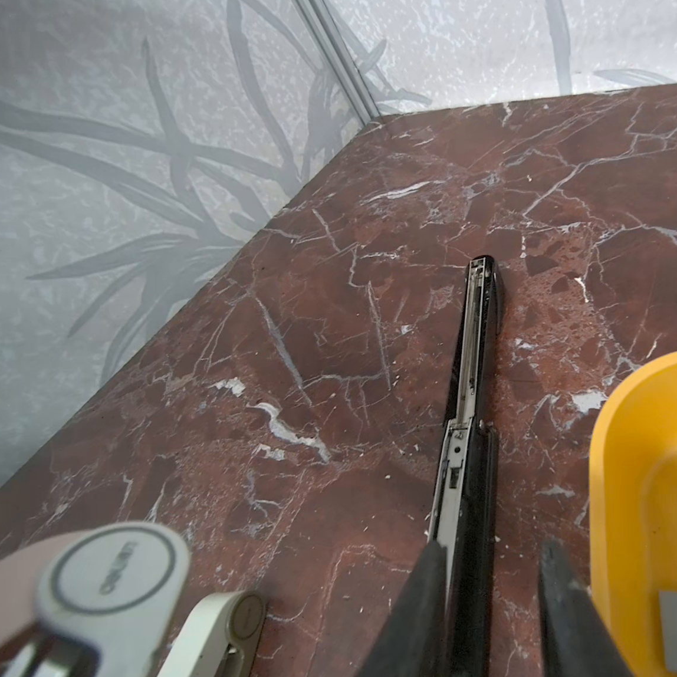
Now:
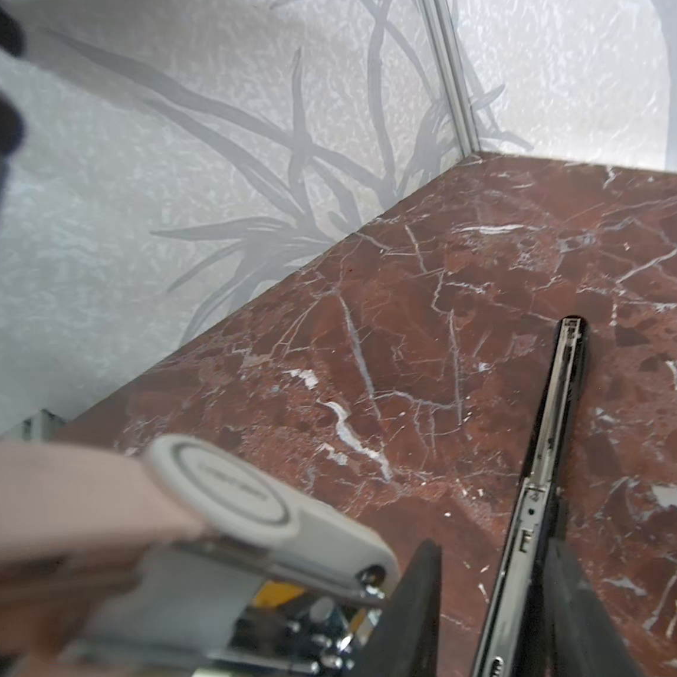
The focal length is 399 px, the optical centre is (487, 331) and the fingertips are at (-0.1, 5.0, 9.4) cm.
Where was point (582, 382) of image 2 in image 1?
[499, 318]
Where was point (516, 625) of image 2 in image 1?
[454, 554]
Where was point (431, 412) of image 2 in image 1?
[361, 385]
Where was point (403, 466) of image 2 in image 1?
[340, 444]
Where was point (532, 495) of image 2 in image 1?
[457, 434]
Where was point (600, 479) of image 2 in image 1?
[524, 403]
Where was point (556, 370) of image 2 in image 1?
[469, 312]
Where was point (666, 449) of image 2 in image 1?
[581, 359]
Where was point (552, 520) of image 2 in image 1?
[482, 453]
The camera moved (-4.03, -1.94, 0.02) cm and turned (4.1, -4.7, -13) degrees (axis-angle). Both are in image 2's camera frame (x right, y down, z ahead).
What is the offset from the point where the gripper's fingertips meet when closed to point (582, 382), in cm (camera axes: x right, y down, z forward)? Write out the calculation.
In image 1: (499, 318)
Lens distortion: small
Corrected for the turn = (499, 318) rotated by (-4.1, 4.7, 13) degrees = (531, 353)
Disparity in x = 531 − 582 = -51 px
Pixels from centre = 531 − 487 = 44 px
Depth = (focal length × move right − pixels from centre × move ahead) ÷ disparity = (399 × (-4.03) − 44 × 0.02) ÷ (-51) = (-1607.97 − 0.88) ÷ (-51) = -1608.85 ÷ (-51) = 31.5 cm
Right of the camera ≈ 7.6 cm
Down from the camera ≈ 3.8 cm
Offset = (right, down, depth) − fingertips = (7.6, 3.8, 31.5) − (-0.1, 5.0, 9.4) = (7.7, -1.2, 22.1) cm
If I closed now, would that point be between the fingertips? no
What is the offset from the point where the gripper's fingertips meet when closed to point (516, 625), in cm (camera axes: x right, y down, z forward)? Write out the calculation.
In image 1: (454, 554)
Lens distortion: small
Corrected for the turn = (454, 554) rotated by (-4.1, 4.7, 13) degrees = (432, 581)
Disparity in x = 432 − 516 = -84 px
Pixels from centre = 432 − 487 = -55 px
Depth = (focal length × move right − pixels from centre × move ahead) ÷ disparity = (399 × (-4.03) − (-55) × 0.02) ÷ (-84) = (-1607.97 − (-1.1)) ÷ (-84) = -1606.87 ÷ (-84) = 19.1 cm
Right of the camera ≈ 1.4 cm
Down from the camera ≈ 13.1 cm
Offset = (right, down, depth) − fingertips = (1.4, 13.1, 19.1) − (-0.1, 5.0, 9.4) = (1.5, 8.1, 9.7) cm
If I closed now, would that point be between the fingertips? no
